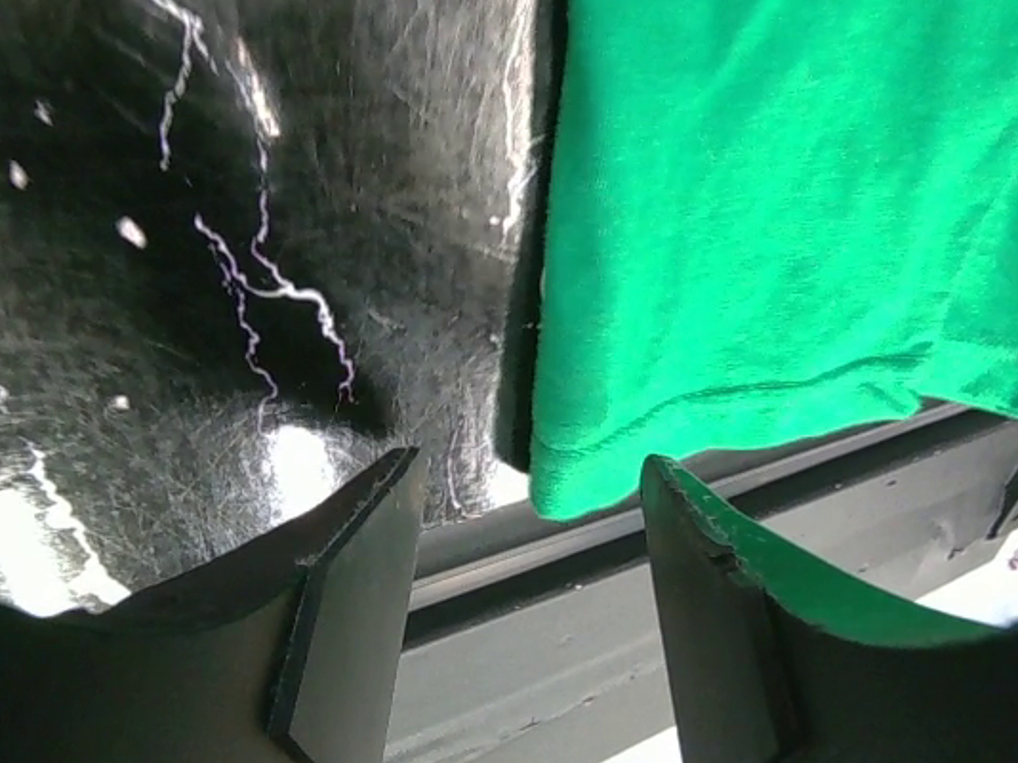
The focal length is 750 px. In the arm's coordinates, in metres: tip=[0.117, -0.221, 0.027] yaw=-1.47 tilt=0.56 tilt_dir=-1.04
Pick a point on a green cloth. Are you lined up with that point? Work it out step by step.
Green cloth: at (853, 136)
Where the gripper would land: (483, 416)
Error right in the picture ≈ 0.087 m
Error up in the picture ≈ 0.053 m
Picture right, in the arm's axes = (cos(yaw), sin(yaw)) = (cos(-1.47), sin(-1.47)) = (0.101, -0.995)
Picture up, in the arm's axes = (-sin(yaw), cos(yaw)) = (0.995, 0.101)
Move = error right * picture right + error up * picture up = 0.087 * (0.101, -0.995) + 0.053 * (0.995, 0.101) = (0.062, -0.081) m
Target = tip + move = (0.117, -0.221) + (0.062, -0.081) = (0.179, -0.302) m
Length of the move = sqrt(0.062^2 + (-0.081)^2) = 0.102 m
Lined up (within 0.02 m)? 0.102 >= 0.02, so no
